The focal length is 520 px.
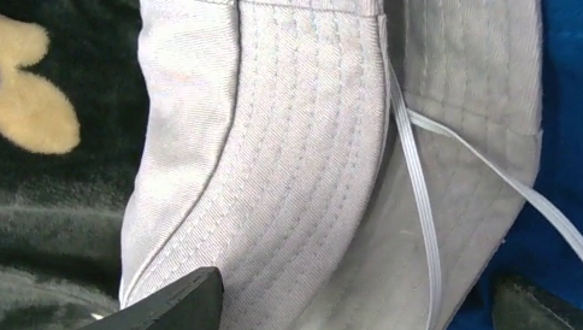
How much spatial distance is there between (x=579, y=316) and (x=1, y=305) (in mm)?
314

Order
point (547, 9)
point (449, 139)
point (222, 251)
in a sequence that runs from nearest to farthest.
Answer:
point (547, 9) → point (449, 139) → point (222, 251)

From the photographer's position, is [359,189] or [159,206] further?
[159,206]

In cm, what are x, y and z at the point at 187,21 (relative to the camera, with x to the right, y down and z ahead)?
(-2.6, -3.7, 14.6)

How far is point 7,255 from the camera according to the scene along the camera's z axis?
0.29m

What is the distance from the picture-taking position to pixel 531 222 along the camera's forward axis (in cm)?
12.3

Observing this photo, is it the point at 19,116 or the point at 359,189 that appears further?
the point at 19,116

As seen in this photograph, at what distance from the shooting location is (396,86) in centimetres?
12.7

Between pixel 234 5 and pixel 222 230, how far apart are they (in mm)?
58

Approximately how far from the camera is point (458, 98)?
120 mm

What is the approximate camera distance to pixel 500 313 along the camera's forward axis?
0.13m

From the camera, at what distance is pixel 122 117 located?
12.74 inches

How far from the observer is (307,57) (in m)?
0.13

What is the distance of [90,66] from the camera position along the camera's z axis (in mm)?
317

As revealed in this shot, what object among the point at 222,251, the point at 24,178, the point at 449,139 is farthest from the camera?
the point at 24,178

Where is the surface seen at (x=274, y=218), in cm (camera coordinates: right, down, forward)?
(-0.4, 1.5, 14.1)

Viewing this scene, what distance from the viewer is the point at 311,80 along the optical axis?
0.13 metres

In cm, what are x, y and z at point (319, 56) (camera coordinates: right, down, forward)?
(0.7, -2.6, 12.9)

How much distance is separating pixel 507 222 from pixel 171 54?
9.9 centimetres

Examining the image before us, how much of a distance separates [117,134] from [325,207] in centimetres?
21.1

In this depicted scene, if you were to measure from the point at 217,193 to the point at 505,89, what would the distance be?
0.257 ft

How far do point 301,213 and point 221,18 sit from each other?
0.175 feet

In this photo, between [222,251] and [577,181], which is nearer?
[577,181]
